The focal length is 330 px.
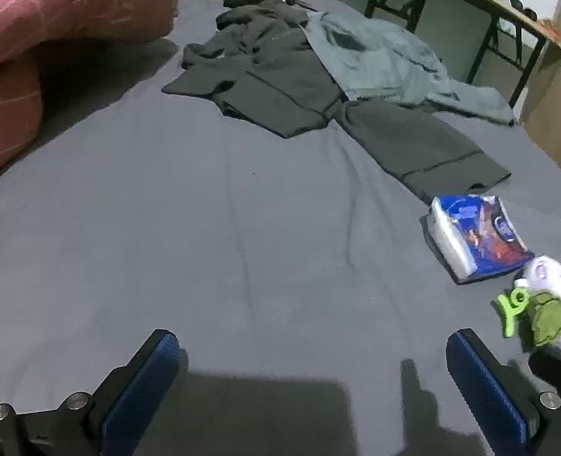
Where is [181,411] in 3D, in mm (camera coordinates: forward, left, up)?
(94, 34, -60)

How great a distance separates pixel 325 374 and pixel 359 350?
17 millimetres

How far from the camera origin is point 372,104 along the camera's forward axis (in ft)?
0.88

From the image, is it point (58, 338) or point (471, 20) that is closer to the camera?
point (58, 338)

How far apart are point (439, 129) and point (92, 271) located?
0.885ft

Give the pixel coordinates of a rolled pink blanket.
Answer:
(18, 9)

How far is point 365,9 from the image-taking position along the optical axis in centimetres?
131.0

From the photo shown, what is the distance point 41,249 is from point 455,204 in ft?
0.74

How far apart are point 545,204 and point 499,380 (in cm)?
26.3

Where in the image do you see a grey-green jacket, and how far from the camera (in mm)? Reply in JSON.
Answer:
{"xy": [393, 62], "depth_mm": 314}

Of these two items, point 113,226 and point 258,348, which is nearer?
point 258,348

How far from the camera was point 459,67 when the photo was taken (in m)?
1.67

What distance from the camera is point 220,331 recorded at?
0.11 meters

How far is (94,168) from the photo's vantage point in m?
0.17

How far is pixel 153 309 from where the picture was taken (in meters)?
0.12

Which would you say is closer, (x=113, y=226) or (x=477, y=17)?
(x=113, y=226)

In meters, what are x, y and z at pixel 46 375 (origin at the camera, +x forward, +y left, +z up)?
(0.088, 0.087, -0.052)

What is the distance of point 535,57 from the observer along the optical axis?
4.079ft

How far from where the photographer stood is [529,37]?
124.1 cm

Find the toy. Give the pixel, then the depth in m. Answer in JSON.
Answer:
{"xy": [557, 300], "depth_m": 0.125}
